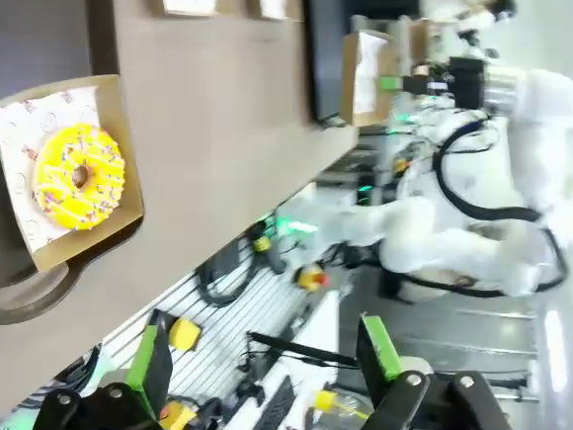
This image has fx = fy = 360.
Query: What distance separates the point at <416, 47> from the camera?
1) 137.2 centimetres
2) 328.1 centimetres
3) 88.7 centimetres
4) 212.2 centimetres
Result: 4)
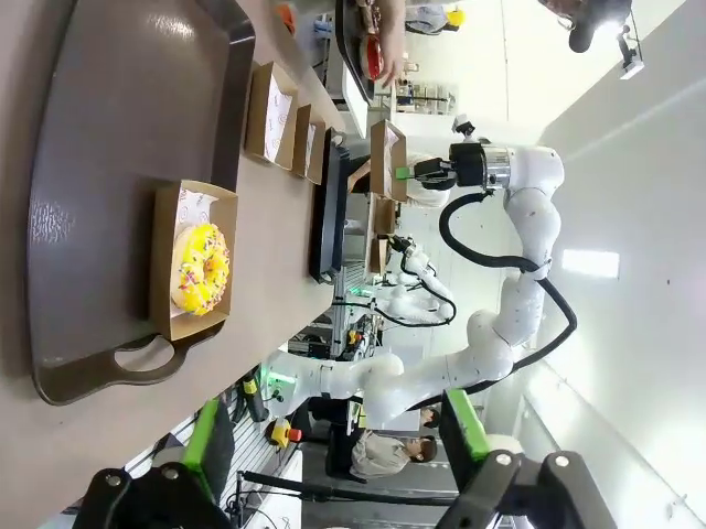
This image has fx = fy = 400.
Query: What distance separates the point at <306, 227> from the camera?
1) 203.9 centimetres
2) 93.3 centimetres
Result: 2)
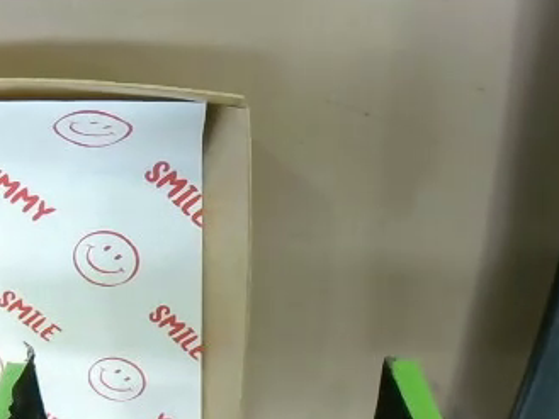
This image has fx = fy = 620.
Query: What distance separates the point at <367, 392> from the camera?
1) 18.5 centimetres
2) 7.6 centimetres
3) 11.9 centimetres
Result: 1)
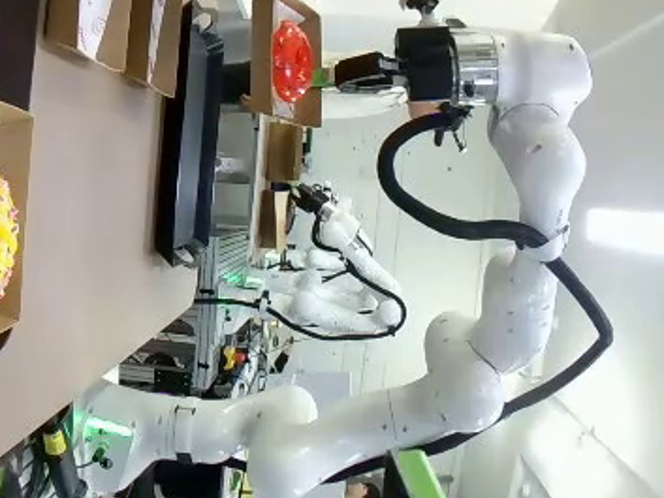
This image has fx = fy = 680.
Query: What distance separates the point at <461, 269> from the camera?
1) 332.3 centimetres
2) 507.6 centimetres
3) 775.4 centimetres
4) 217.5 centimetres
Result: 2)
